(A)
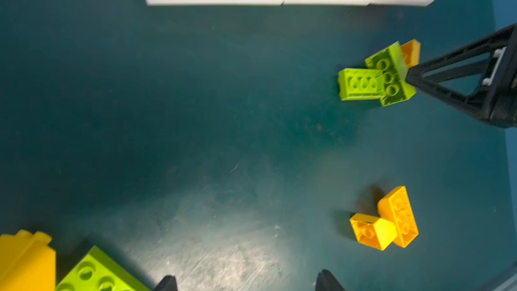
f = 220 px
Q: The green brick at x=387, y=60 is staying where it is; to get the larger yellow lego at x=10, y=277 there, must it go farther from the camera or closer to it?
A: Farther.
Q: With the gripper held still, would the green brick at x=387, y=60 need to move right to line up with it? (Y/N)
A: N.
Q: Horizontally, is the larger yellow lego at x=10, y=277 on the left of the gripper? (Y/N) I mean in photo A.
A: Y.
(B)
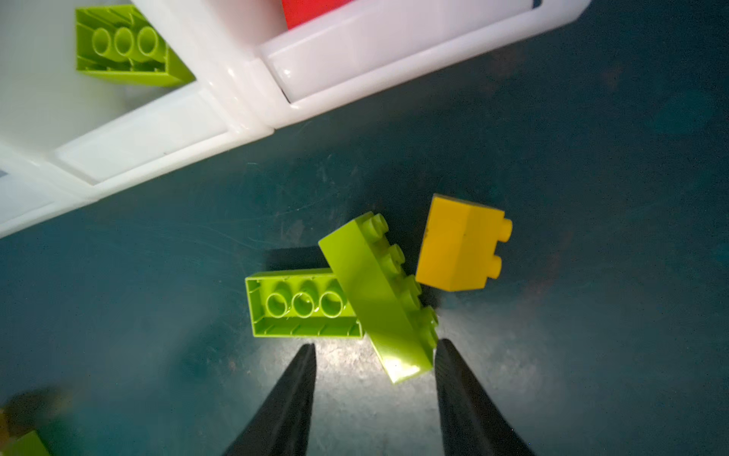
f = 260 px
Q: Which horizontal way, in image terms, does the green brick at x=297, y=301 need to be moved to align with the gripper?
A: Right.
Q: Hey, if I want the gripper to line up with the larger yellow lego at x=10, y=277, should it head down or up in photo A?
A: Down.
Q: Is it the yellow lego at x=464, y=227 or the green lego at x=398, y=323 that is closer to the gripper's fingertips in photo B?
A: The green lego.
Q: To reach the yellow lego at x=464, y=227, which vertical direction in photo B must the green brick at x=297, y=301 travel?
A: Up.
